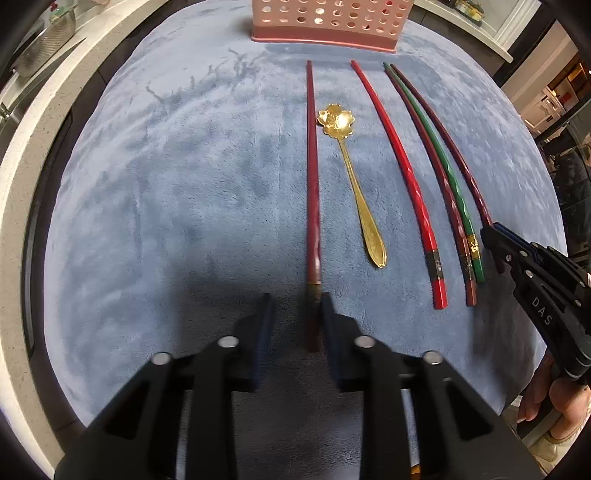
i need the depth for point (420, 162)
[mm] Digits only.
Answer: 153
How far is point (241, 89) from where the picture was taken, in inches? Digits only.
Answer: 6.1
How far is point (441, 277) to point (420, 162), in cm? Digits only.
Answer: 9.0
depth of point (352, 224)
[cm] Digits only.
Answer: 13.5
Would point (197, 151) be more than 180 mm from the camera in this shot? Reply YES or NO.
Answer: NO
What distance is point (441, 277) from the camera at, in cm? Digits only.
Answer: 12.6
